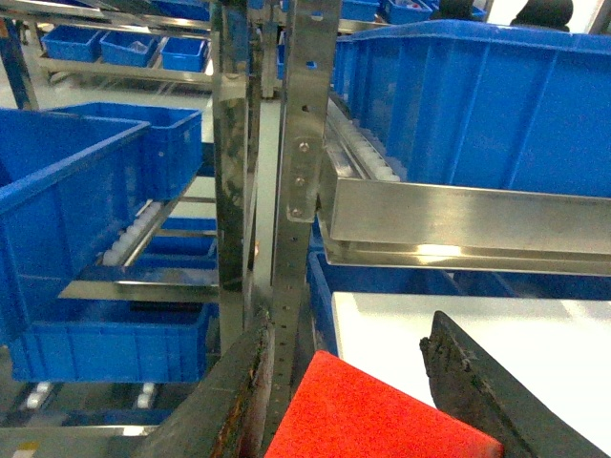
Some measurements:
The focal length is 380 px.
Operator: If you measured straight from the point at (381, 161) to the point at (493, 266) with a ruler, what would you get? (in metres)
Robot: 0.188
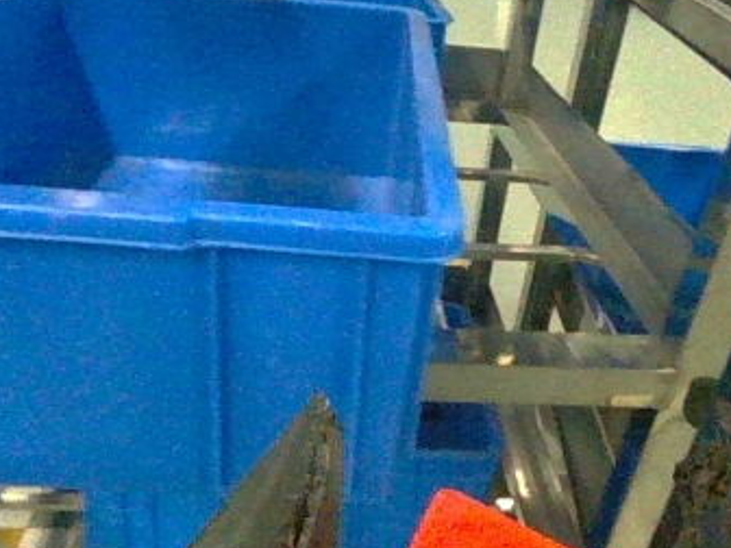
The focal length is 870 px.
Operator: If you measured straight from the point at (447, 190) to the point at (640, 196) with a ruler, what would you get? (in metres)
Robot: 0.451
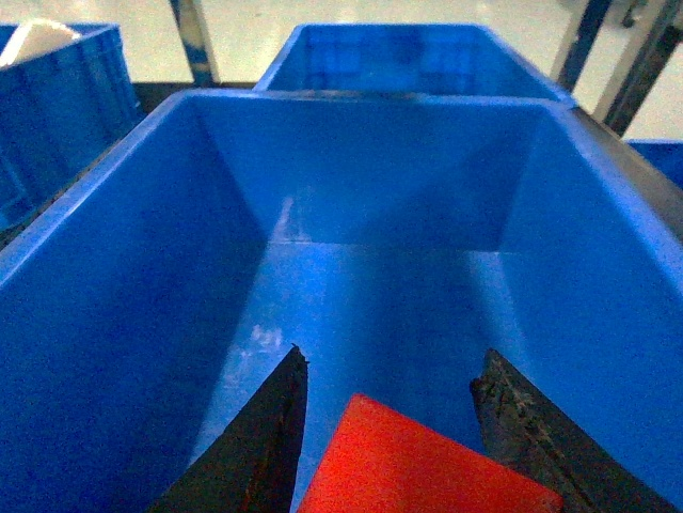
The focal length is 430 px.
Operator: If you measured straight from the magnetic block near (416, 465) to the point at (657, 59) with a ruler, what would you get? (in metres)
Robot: 0.888
